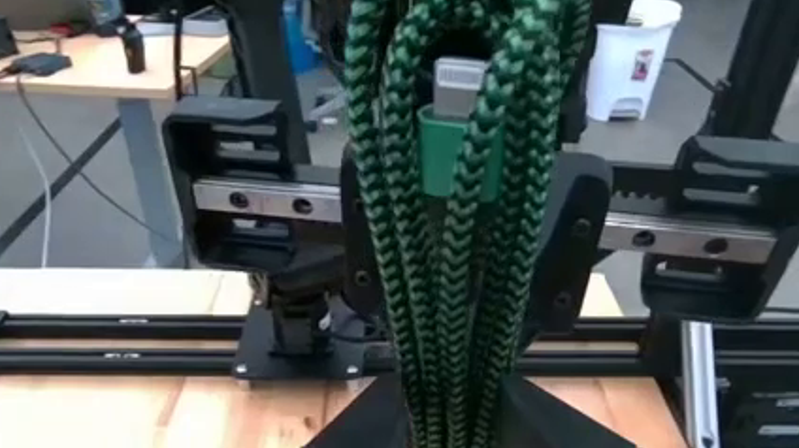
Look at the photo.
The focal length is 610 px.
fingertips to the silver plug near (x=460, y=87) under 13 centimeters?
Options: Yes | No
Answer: Yes
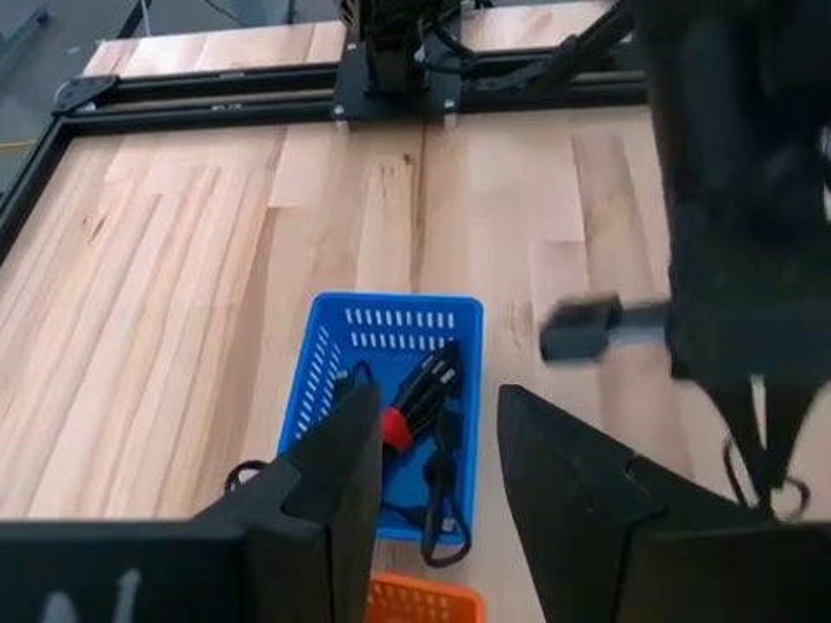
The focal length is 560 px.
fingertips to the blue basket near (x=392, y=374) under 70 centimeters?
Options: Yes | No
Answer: Yes
